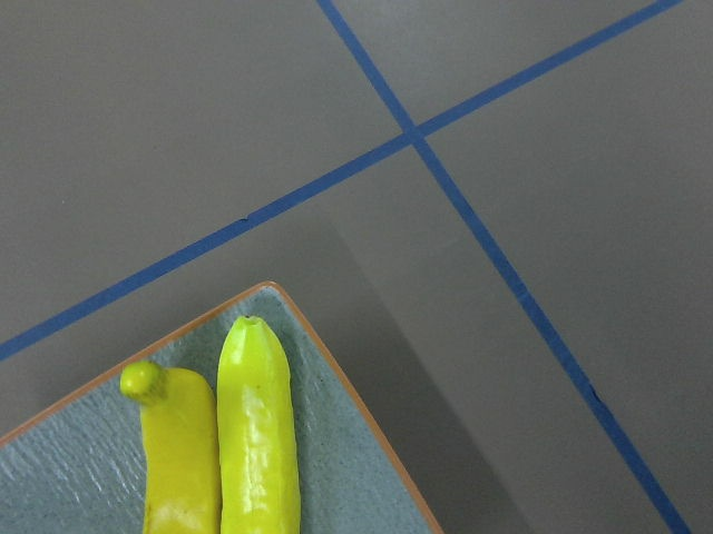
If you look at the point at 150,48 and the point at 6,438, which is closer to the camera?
the point at 6,438

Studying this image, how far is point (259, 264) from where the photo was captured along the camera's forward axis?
348mm

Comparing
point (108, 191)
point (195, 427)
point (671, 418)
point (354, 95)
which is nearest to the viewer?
point (195, 427)

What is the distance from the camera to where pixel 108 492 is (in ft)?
0.86

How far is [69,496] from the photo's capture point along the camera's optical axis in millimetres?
259

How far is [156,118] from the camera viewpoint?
0.37 metres

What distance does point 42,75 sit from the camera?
1.244ft

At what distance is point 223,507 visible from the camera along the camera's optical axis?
241 millimetres

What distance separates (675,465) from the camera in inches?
12.69

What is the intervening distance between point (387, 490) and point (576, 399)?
147 millimetres

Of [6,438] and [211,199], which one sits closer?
[6,438]

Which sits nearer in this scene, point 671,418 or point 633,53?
point 671,418

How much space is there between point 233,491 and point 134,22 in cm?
34.7

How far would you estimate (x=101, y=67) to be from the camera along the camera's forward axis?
15.04 inches

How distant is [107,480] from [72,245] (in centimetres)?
16.3

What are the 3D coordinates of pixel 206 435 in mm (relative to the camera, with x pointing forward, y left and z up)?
(242, 70, -78)

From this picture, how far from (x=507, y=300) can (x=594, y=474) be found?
0.12 meters

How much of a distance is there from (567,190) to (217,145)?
0.25 meters

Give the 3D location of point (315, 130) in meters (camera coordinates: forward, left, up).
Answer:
(0.374, 0.029, 0.100)

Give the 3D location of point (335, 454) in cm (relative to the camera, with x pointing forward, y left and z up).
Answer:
(26.9, 1.1, -9.6)

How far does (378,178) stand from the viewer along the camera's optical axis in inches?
14.42

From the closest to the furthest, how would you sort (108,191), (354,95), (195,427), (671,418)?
(195,427) → (671,418) → (108,191) → (354,95)

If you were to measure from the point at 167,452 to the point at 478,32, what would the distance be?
36.1 centimetres
